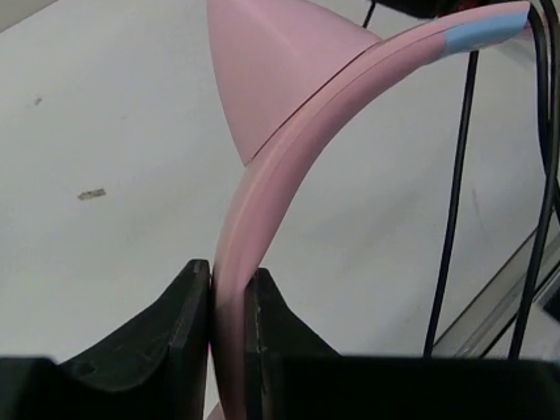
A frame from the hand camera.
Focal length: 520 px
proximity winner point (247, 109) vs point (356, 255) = Point (247, 109)
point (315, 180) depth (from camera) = 61.7 centimetres
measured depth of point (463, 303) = 55.5 centimetres
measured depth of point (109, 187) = 59.8 centimetres
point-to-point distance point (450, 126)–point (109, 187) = 43.0 centimetres
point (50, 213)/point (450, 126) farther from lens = Point (450, 126)
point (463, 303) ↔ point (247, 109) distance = 48.6 centimetres
